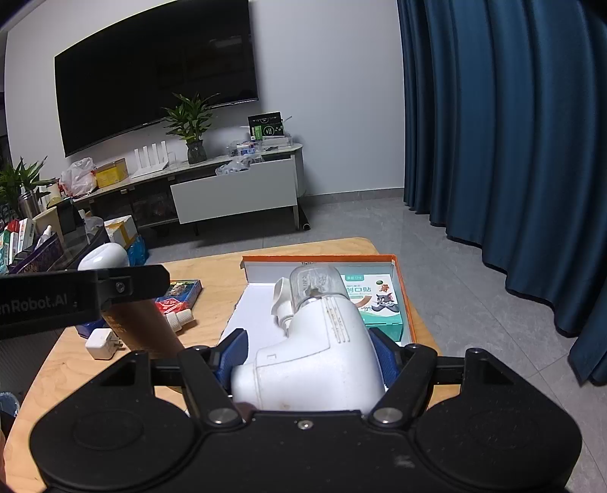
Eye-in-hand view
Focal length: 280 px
<question>I'd like the distance from the camera to pixel x=228, y=217. Give it in m. Leave out the unit.</question>
<answer>1.71</answer>
<question>depth of pixel x=156, y=96 relative to pixel x=307, y=275, how much more
Give it in m. Leave out the unit.</question>
<answer>1.09</answer>
<question>Work out how far pixel x=120, y=102 is from the camera's viewpoint. Give it in m. Leave out the unit.</question>
<answer>1.19</answer>
<question>Depth-wise, which is further back, pixel x=433, y=241 or pixel x=441, y=272?</question>
<answer>pixel x=433, y=241</answer>
<question>the depth at pixel x=404, y=192 in m? Leave out the unit.</question>
<answer>1.65</answer>
<question>Could you tell me how far apart pixel x=228, y=217 and pixel x=404, y=192 really are in m? Leave out the unit.</question>
<answer>1.11</answer>
<question>Next, the distance between pixel x=307, y=275 and pixel x=433, y=241. Give it in m. Leave out the unit.</question>
<answer>1.29</answer>
